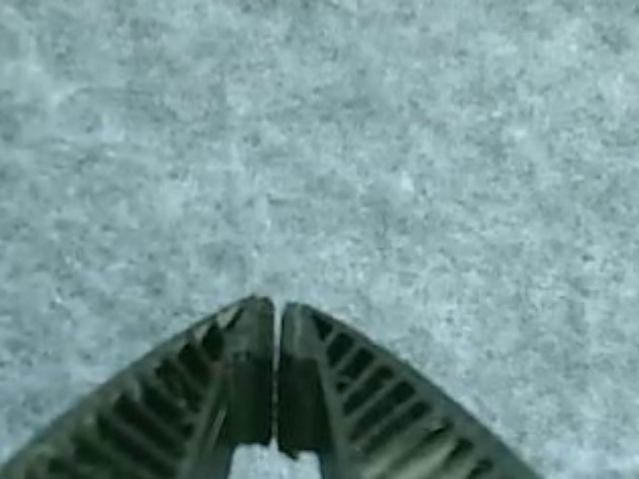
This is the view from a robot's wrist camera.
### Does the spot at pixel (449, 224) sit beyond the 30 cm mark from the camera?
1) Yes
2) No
2) No

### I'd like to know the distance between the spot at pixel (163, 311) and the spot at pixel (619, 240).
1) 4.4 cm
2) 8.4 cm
2) 8.4 cm

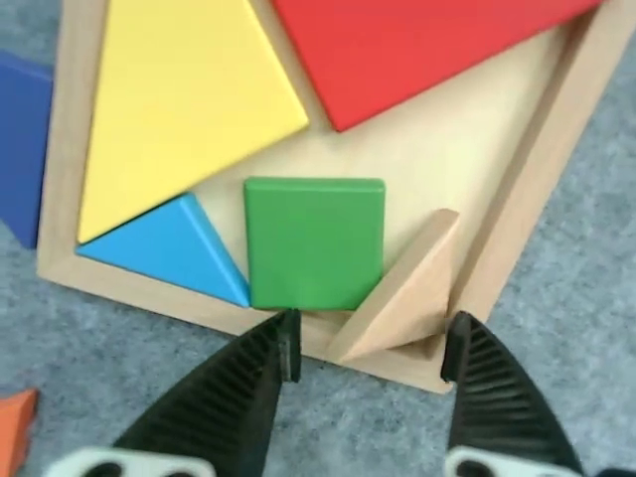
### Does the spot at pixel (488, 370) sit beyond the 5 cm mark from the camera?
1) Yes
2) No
1) Yes

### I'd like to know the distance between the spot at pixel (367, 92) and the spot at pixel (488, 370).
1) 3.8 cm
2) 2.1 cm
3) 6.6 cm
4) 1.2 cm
3) 6.6 cm

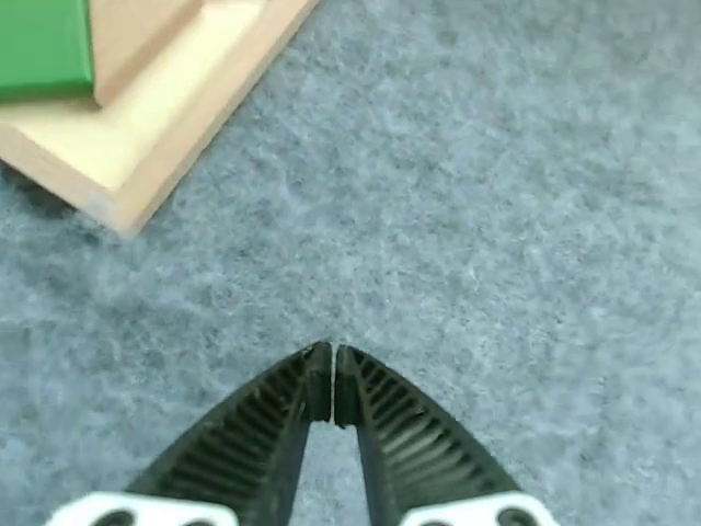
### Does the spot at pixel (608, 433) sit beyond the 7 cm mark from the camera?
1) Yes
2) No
1) Yes

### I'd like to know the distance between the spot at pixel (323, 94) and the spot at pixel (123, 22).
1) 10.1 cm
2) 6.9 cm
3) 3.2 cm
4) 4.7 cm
2) 6.9 cm

